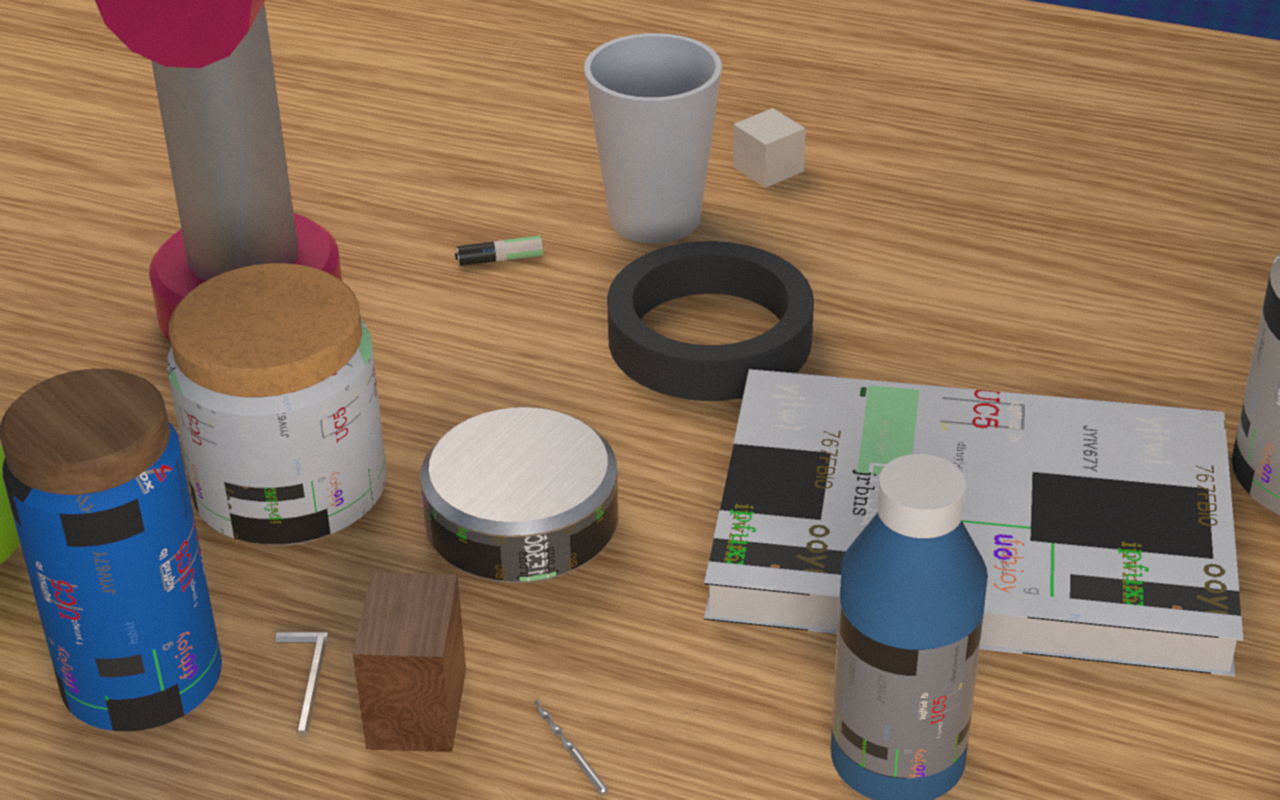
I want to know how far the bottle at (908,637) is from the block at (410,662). 18.8 centimetres
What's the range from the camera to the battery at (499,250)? 107.4 centimetres
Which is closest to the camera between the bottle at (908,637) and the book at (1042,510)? The bottle
